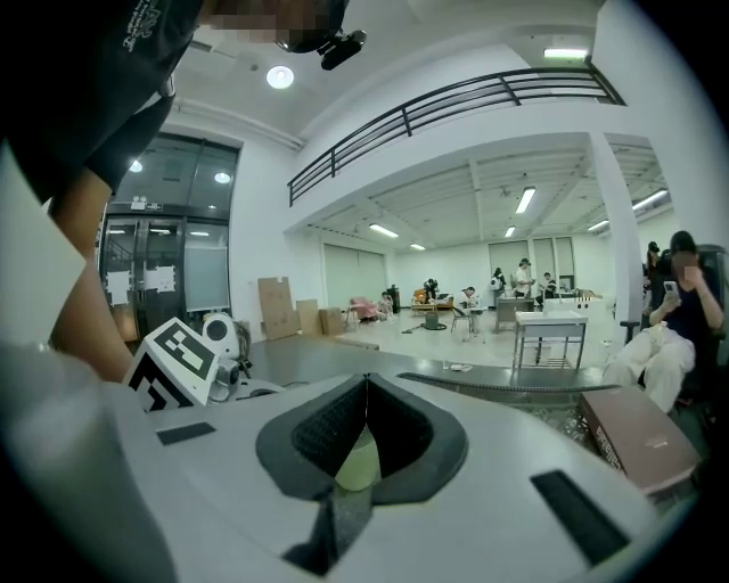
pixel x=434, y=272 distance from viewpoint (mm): 6543
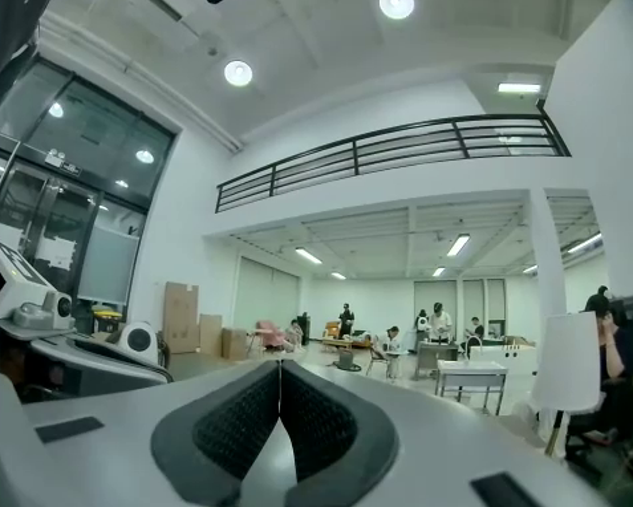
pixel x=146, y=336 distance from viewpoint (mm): 1118
